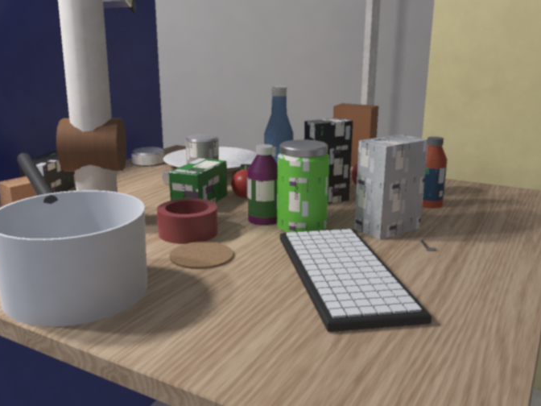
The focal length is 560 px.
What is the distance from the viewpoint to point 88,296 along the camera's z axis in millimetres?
673

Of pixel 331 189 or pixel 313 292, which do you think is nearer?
pixel 313 292

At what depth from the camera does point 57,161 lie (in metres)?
1.178

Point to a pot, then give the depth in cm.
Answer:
[70, 264], 65.2 cm

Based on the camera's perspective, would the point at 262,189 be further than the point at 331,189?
No

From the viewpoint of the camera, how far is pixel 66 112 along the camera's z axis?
4.515ft

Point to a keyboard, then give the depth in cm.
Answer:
(350, 282), 76.0 cm

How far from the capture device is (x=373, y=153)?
0.932 metres

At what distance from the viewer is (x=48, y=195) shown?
805 mm

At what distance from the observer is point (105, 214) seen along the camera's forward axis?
830mm

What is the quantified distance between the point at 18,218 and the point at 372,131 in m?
1.993

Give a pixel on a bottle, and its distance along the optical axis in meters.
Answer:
[435, 174], 1.097 meters

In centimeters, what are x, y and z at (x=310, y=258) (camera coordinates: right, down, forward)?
(5.9, 8.3, 83.6)

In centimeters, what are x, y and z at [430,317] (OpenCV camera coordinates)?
(19.4, 13.9, 68.6)

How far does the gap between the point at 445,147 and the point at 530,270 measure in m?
1.138

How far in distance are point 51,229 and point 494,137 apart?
1489 millimetres

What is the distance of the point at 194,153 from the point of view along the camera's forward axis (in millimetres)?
1223

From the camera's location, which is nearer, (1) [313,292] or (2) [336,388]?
(2) [336,388]

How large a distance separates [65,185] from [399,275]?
76.6cm

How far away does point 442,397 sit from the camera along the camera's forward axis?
21.89 inches
